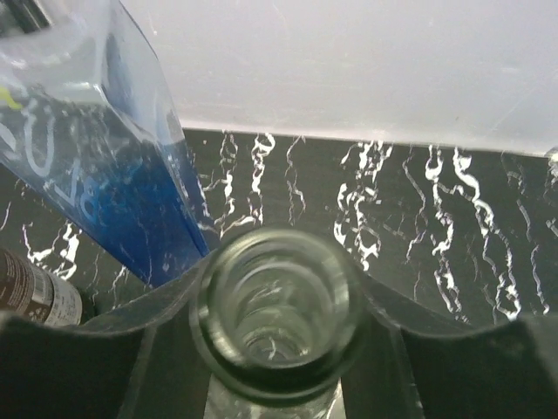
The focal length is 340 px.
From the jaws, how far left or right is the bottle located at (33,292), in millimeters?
Left by 178 mm.

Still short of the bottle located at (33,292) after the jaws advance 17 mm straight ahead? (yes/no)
Yes.

